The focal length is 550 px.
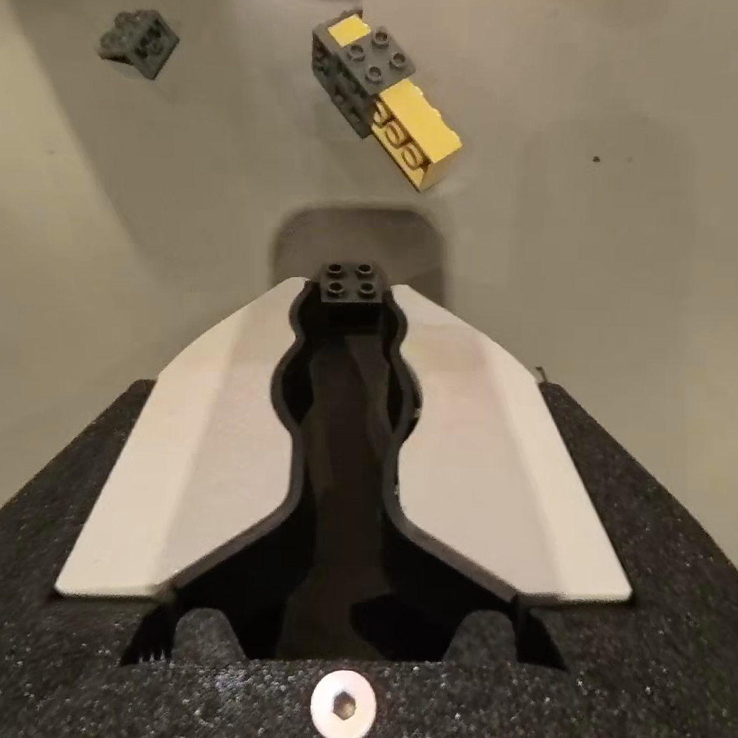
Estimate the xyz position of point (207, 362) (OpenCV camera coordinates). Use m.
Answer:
(-0.029, -0.002, 0.097)

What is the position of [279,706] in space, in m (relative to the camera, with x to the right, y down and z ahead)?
(-0.008, 0.030, 0.052)

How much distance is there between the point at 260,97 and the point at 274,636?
0.482ft

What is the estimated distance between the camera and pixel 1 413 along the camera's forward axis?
5.29 inches

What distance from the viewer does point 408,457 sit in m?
0.081

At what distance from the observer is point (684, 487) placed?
6.00 inches

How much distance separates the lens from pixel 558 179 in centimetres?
16.3

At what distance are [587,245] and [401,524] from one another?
12.1cm

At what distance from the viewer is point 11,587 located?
0.063 m

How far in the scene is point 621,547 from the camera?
71mm

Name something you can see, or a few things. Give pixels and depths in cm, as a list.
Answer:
- grey table [685, 312]: 16.1 cm

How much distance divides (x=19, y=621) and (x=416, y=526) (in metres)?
0.046

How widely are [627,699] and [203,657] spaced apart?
0.042 metres

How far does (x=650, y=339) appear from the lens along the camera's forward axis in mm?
158

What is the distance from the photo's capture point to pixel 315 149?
0.512 ft
